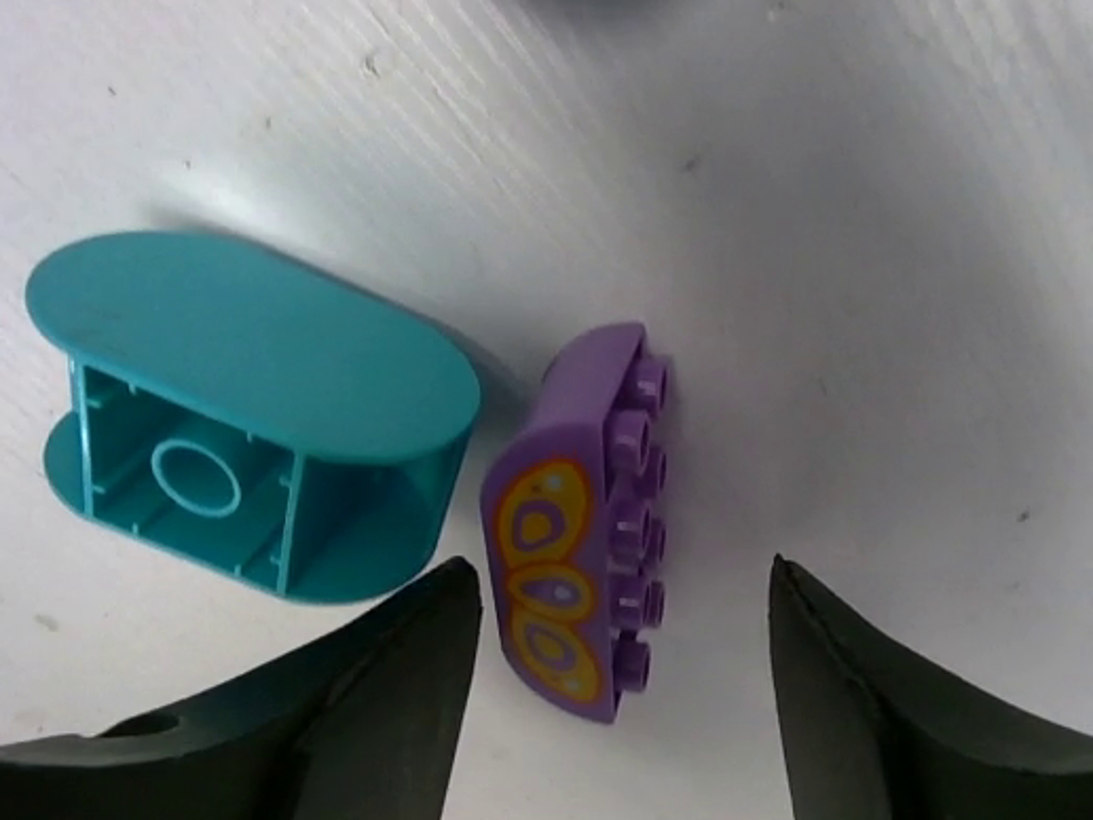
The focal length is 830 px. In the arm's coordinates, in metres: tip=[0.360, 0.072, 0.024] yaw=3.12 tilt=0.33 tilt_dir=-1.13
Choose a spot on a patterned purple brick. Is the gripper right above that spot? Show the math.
Patterned purple brick: at (584, 527)
Spot straight below the gripper: (623, 575)
Offset right in the picture ≈ -0.002 m
Offset up in the picture ≈ 0.025 m
Picture right, in the arm's axes = (cos(yaw), sin(yaw)) = (cos(3.12), sin(3.12)) = (-1.000, 0.022)
Picture up, in the arm's axes = (-sin(yaw), cos(yaw)) = (-0.022, -1.000)
Move = offset right × picture right + offset up × picture up = -0.002 × (-1.000, 0.022) + 0.025 × (-0.022, -1.000) = (0.001, -0.025) m
Target = tip + move = (0.360, 0.072) + (0.001, -0.025) = (0.361, 0.047) m
Distance to move = √(0.001² + (-0.025)²) = 0.025 m
Lined up (within 0.02 m)? 0.025 ≥ 0.02, so no
